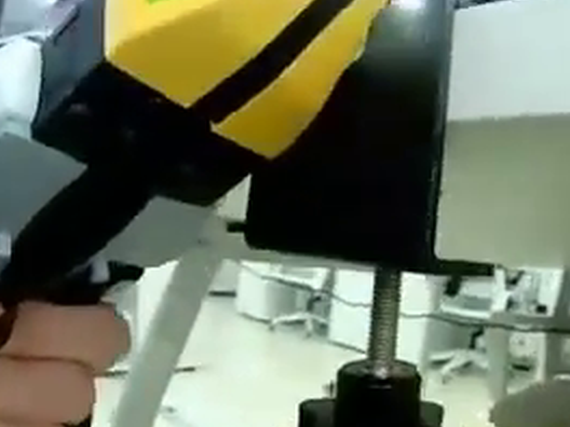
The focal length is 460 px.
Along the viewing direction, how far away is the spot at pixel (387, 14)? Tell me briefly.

Estimated at 8.5 cm.

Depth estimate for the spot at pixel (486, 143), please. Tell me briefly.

About 7.8 cm.

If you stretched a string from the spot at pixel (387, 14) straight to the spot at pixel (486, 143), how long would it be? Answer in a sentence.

That's roughly 3.3 cm.

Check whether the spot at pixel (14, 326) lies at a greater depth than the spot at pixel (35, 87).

yep

